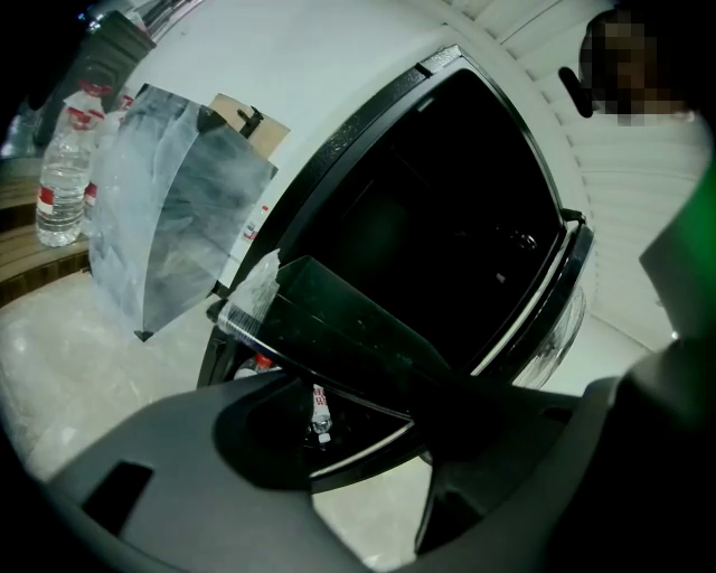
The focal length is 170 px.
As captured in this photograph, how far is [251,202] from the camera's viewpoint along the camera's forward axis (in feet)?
2.15

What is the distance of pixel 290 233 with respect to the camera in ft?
0.46

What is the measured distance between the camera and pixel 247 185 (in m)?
0.55

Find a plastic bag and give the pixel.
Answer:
(169, 225)

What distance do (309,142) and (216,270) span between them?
81.5cm

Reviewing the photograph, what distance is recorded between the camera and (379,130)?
121 millimetres

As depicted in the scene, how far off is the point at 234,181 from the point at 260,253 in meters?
0.58

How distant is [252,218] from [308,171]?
0.82 m

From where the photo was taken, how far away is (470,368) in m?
0.24

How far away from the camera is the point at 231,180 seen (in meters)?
0.44

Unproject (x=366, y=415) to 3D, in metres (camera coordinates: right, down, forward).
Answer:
(0.018, 0.307, 0.338)

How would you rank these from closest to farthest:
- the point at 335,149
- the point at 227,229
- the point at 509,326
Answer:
1. the point at 335,149
2. the point at 509,326
3. the point at 227,229

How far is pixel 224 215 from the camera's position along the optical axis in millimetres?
538

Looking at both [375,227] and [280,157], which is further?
[280,157]

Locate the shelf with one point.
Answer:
[337,326]

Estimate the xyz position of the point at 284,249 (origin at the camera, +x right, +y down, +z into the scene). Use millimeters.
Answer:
(-67, -32, 144)

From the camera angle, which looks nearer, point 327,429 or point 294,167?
point 327,429

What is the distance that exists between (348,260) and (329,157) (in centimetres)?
33.7

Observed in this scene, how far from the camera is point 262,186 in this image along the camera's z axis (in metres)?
0.65
